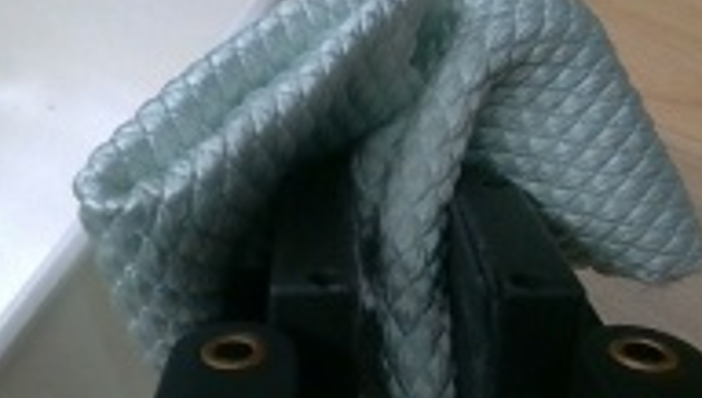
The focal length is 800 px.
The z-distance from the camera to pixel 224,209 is 9.1 centimeters.
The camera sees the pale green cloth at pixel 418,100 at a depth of 10.5 centimeters.
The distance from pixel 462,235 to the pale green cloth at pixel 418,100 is 2.4 centimeters.
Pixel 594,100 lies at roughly 10.6 centimeters from the camera.
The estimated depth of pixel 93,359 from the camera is 9.7 centimeters.
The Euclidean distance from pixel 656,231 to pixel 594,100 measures 2.0 centimeters.
